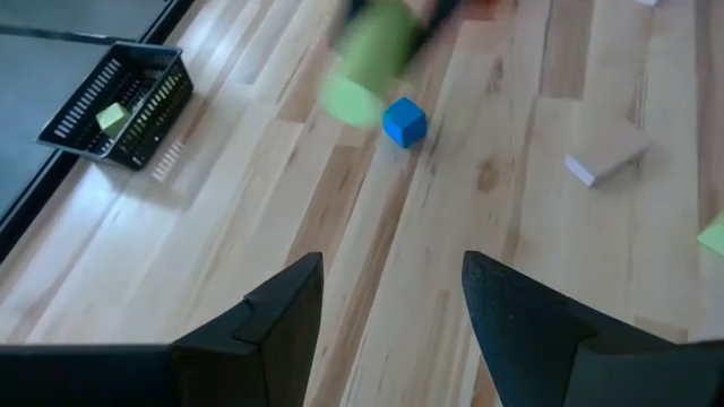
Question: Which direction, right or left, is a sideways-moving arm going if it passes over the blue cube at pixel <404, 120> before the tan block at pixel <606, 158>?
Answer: right

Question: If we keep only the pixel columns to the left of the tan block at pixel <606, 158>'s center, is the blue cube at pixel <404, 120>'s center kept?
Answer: yes

